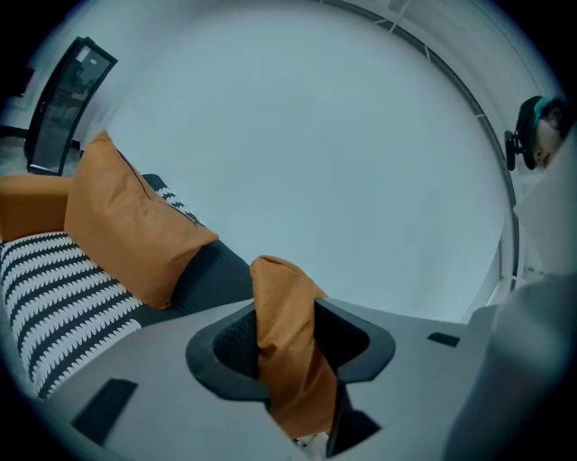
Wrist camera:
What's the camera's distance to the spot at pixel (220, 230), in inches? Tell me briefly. The depth of the spot at pixel (220, 230) is 19.2 inches.
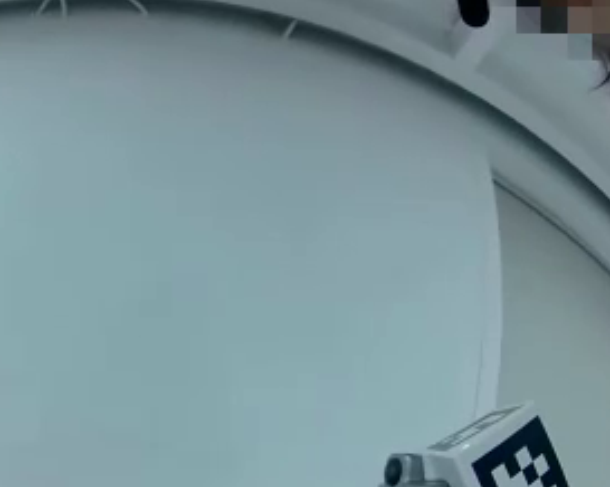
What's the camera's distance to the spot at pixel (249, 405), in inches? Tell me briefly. The depth of the spot at pixel (249, 405) is 30.8 inches.
